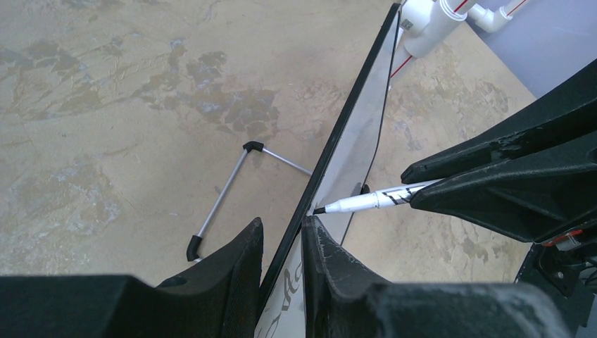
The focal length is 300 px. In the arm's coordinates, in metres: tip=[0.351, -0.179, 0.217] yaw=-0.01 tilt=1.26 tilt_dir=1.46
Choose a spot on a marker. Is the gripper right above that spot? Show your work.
Marker: pixel (392, 196)
Going straight down, the gripper lands at: (287, 221)
Gap right in the picture ≈ 0.056 m
Gap up in the picture ≈ 0.016 m
Picture right, in the arm's axes = (cos(yaw), sin(yaw)) = (cos(-0.01), sin(-0.01)) = (1.000, -0.010)
Picture up, in the arm's axes = (-sin(yaw), cos(yaw)) = (0.010, 1.000)
Move = gap right · picture right + gap up · picture up = 0.056 · (1.000, -0.010) + 0.016 · (0.010, 1.000) = (0.056, 0.015) m
New position = tip + move = (0.351, -0.179) + (0.056, 0.015) = (0.407, -0.164) m
Length of the move = √(0.056² + 0.015²) = 0.058 m
Lined up (within 0.02 m)? 0.058 ≥ 0.02, so no
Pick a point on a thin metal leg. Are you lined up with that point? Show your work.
Thin metal leg: pixel (295, 165)
Going straight down, the gripper lands at: (287, 221)
Gap right in the picture ≈ 0.061 m
Gap up in the picture ≈ 0.123 m
Picture right, in the arm's axes = (cos(yaw), sin(yaw)) = (cos(-0.01), sin(-0.01)) = (1.000, -0.010)
Picture up, in the arm's axes = (-sin(yaw), cos(yaw)) = (0.010, 1.000)
Move = gap right · picture right + gap up · picture up = 0.061 · (1.000, -0.010) + 0.123 · (0.010, 1.000) = (0.062, 0.122) m
New position = tip + move = (0.351, -0.179) + (0.062, 0.122) = (0.413, -0.057) m
Length of the move = √(0.062² + 0.122²) = 0.137 m
Lined up (within 0.02 m)? 0.137 ≥ 0.02, so no
